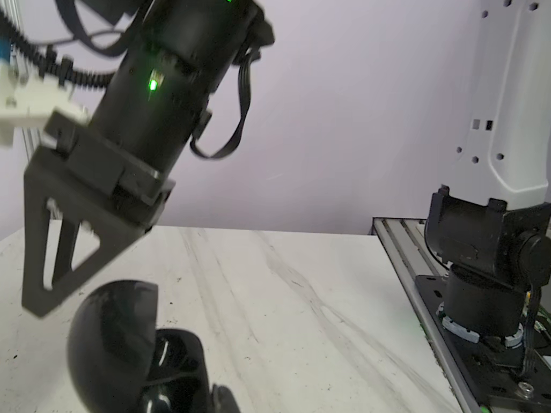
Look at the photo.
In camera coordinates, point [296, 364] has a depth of 398 mm.
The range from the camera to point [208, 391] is 84 mm.
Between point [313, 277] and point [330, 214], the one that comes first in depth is point [313, 277].
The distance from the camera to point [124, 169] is 160 mm.
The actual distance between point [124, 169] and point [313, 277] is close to 437 mm.
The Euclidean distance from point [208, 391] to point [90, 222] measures 118 mm.
